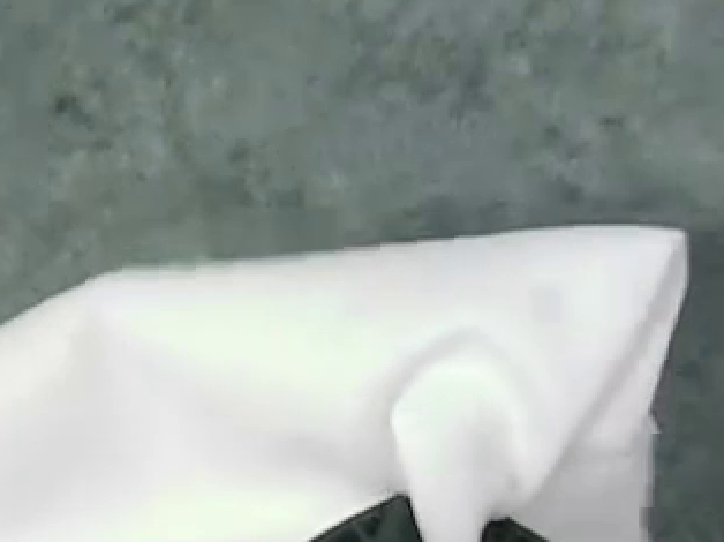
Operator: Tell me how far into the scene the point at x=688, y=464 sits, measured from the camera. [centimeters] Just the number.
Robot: 17.8
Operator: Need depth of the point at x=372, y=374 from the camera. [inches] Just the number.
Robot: 5.7
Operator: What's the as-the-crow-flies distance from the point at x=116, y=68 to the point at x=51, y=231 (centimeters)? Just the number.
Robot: 2.9
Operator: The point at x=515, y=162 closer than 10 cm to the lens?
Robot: no
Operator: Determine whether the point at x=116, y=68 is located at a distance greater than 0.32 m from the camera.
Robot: no
